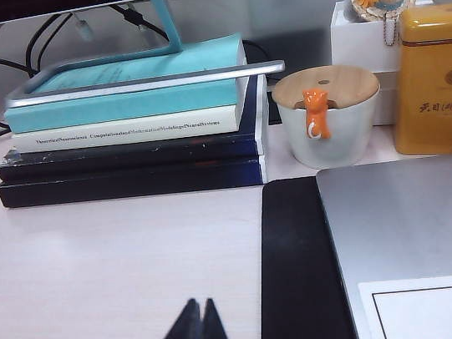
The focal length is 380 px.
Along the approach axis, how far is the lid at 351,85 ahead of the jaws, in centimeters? 28.6 cm.
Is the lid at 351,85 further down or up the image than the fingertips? Up.
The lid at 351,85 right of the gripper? Yes.
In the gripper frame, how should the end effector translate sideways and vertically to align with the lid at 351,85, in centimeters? Right: 10.9 cm; down: 5.0 cm.
